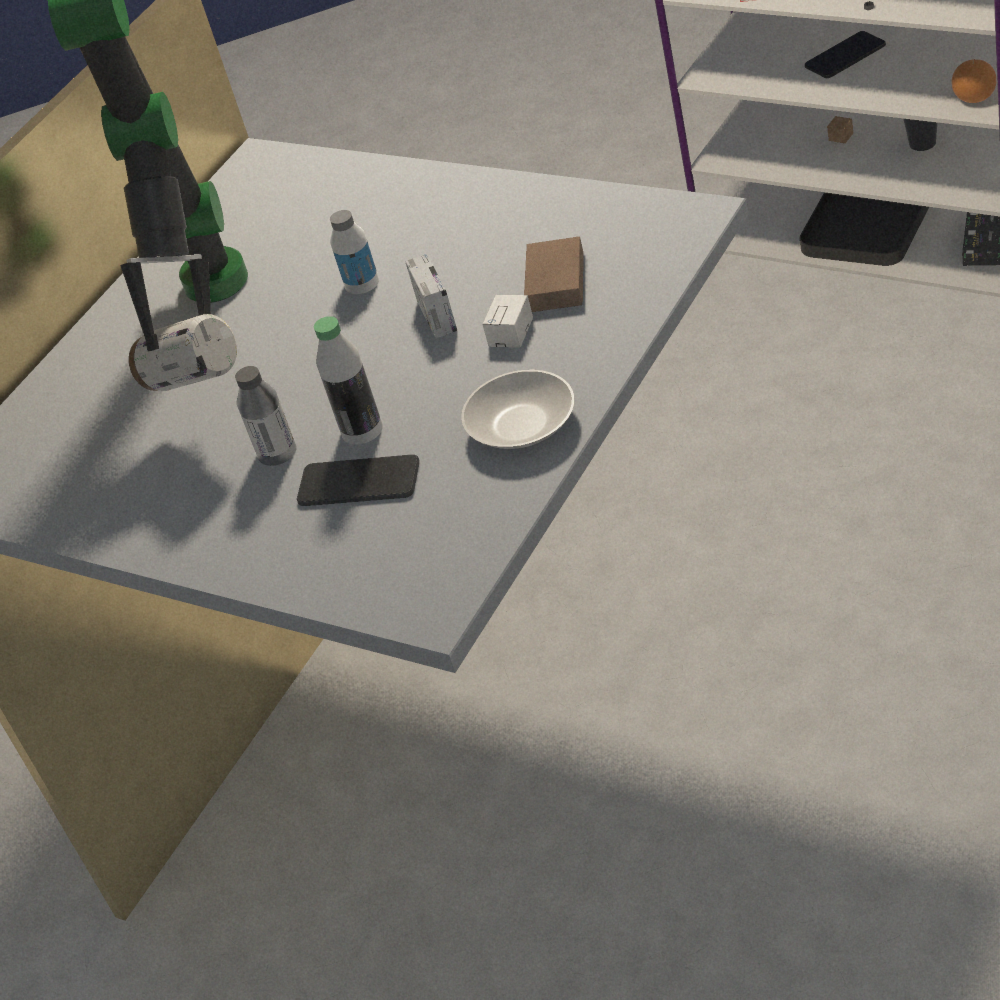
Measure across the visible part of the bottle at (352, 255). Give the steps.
Physical size ≈ 11.9 cm
Edge pixels: (339, 211), (364, 292)
Size in the image = √((364 - 339)² + (292 - 211)²) = 85 px
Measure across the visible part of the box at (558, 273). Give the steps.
Physical size ≈ 7.6 cm
Edge pixels: (525, 278), (582, 270)
Size in the image = √((582 - 525)² + (278 - 270)²) = 58 px
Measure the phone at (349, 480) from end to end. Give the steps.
Physical size ≈ 14.6 cm
Edge pixels: (300, 485), (416, 475)
Size in the image = √((416 - 300)² + (485 - 475)²) = 116 px
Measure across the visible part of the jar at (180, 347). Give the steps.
Physical size ≈ 7.5 cm
Edge pixels: (173, 324), (191, 383)
Size in the image = √((191 - 173)² + (383 - 324)²) = 62 px
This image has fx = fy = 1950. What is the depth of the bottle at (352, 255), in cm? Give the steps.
Distance from the camera = focal length · physical size / size in the image = 1950 · 11.9 / 85 = 273.0 cm
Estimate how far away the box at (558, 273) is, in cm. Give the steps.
Distance from the camera = focal length · physical size / size in the image = 1950 · 7.6 / 58 = 255.5 cm
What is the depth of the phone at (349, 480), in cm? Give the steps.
Distance from the camera = focal length · physical size / size in the image = 1950 · 14.6 / 116 = 245.4 cm
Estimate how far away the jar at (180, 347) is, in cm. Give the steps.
Distance from the camera = focal length · physical size / size in the image = 1950 · 7.5 / 62 = 235.9 cm
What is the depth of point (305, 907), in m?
3.07
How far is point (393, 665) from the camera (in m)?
3.41
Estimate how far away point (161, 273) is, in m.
2.79
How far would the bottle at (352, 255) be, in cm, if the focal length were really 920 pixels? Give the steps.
Distance from the camera = focal length · physical size / size in the image = 920 · 11.9 / 85 = 128.8 cm
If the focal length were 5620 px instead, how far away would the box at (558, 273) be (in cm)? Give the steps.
Distance from the camera = focal length · physical size / size in the image = 5620 · 7.6 / 58 = 736.4 cm
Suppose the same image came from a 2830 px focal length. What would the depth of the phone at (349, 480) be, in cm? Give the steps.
Distance from the camera = focal length · physical size / size in the image = 2830 · 14.6 / 116 = 356.2 cm
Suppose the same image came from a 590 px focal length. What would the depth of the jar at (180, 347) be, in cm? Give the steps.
Distance from the camera = focal length · physical size / size in the image = 590 · 7.5 / 62 = 71.4 cm
